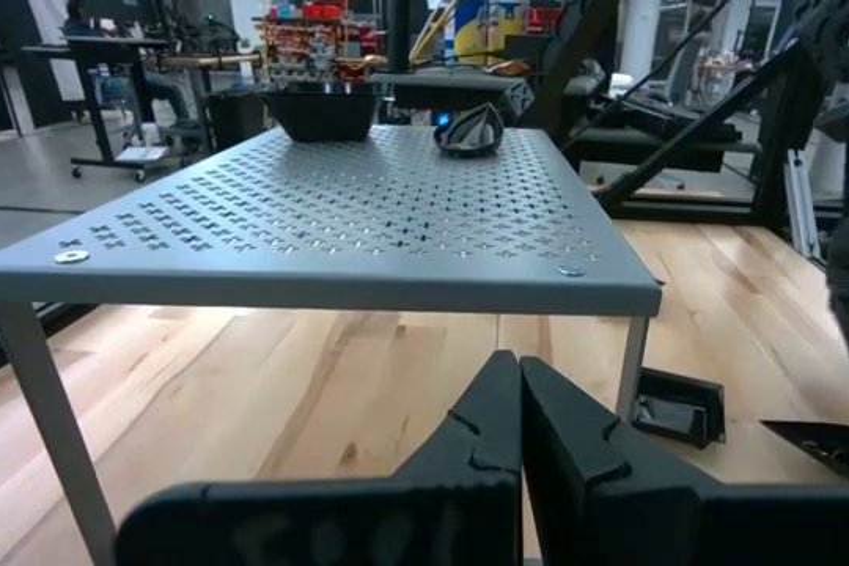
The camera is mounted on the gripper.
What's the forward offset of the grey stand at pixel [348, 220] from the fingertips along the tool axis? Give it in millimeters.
Close to 111 mm.
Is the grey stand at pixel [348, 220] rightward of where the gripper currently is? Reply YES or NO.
NO
